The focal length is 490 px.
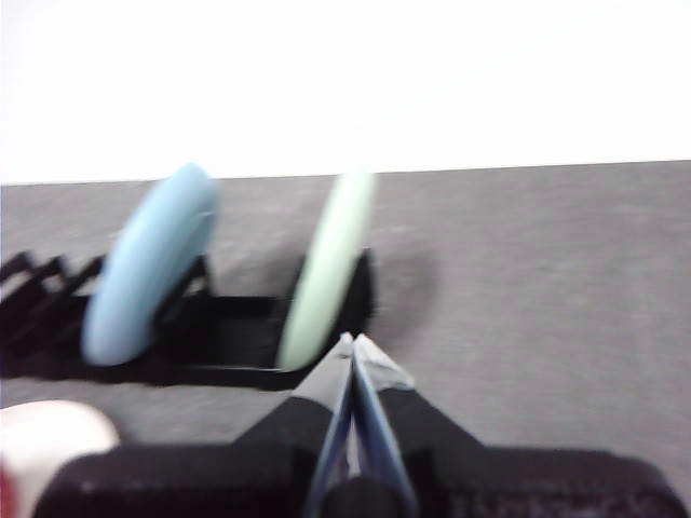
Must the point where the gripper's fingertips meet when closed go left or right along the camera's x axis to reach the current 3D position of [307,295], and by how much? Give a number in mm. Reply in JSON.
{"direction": "left", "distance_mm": 32}

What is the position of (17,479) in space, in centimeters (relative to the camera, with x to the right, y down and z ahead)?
(-27.1, 17.9, 39.0)

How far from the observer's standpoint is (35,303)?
516mm

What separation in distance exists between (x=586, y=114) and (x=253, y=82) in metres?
0.517

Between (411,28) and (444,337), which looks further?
(411,28)

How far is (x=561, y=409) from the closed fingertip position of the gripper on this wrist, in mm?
318

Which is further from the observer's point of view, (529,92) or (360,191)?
(529,92)

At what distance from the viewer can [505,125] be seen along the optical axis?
759mm

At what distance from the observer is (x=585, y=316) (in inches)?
18.71

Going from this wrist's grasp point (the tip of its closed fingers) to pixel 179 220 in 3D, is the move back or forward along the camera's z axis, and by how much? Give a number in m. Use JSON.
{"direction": "forward", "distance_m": 0.261}

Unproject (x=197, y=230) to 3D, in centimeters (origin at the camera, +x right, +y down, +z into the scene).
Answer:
(-14.5, -2.5, 44.9)

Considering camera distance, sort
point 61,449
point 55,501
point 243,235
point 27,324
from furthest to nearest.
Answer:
point 243,235 > point 27,324 > point 61,449 > point 55,501

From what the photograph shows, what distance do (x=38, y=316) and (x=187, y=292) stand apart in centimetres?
13.2

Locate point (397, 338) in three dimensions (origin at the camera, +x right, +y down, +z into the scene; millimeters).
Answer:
(43, 80, 480)

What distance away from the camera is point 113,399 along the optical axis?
17.85 inches

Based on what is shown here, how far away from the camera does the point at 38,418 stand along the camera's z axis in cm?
41.1

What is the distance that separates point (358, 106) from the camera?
0.780 metres

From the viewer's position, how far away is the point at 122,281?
361 millimetres

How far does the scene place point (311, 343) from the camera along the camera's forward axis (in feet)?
1.181

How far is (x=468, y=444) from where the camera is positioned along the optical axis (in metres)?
0.080

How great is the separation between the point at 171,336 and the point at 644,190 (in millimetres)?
631

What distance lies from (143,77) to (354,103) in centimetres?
35.4

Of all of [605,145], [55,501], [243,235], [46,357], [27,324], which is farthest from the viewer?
[605,145]

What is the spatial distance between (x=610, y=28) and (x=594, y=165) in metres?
0.194

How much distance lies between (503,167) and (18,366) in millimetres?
698

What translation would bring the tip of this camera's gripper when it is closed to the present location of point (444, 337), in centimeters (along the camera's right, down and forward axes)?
(8.8, 5.2, 34.0)

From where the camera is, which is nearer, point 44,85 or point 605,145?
point 605,145
